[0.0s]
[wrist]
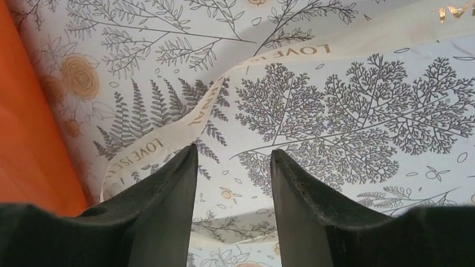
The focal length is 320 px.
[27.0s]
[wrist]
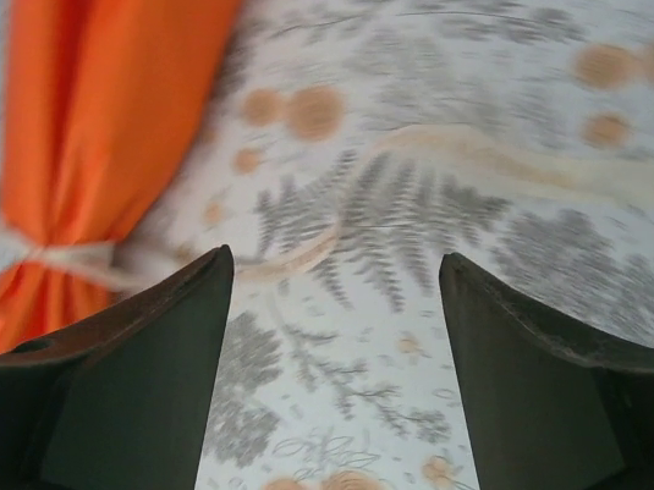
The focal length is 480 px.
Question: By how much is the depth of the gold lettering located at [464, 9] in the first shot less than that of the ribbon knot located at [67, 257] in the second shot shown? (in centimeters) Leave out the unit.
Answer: 14.3

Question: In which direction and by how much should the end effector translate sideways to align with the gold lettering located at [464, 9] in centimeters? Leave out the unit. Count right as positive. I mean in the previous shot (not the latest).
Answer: 11.6

